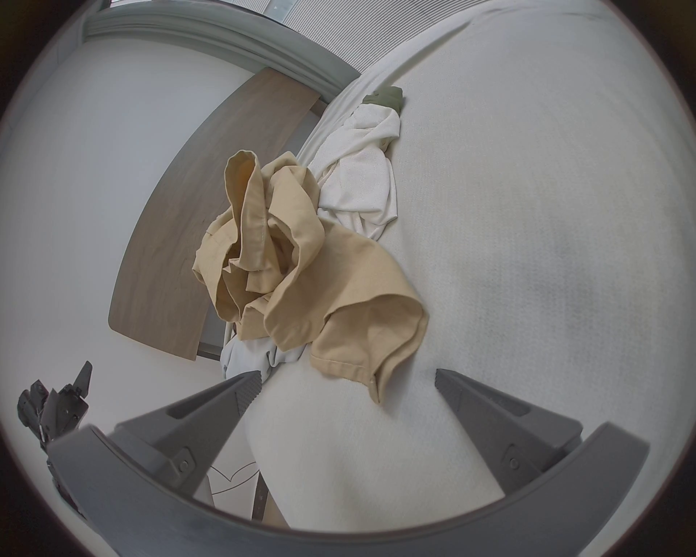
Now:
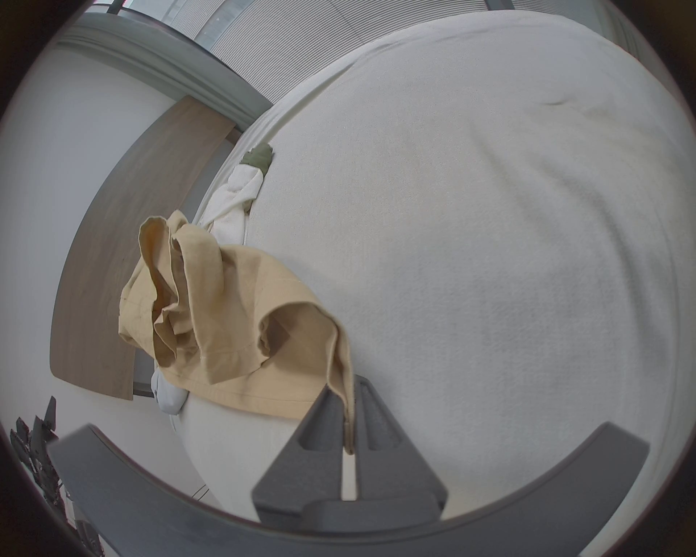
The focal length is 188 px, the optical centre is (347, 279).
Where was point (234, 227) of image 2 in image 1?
[374, 165]
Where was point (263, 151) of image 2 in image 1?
[393, 92]
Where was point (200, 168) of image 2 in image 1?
[287, 136]
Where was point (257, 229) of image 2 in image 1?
[418, 168]
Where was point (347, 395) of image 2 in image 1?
moved
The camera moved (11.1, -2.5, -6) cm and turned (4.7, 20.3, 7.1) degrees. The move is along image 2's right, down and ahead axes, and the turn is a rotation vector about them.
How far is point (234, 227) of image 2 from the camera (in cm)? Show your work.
In image 1: (374, 165)
Lens distortion: too large to triangulate
Depth ≈ 23.4 cm
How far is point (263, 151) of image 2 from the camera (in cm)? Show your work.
In image 1: (393, 92)
Lens distortion: too large to triangulate
Depth ≈ 28.5 cm
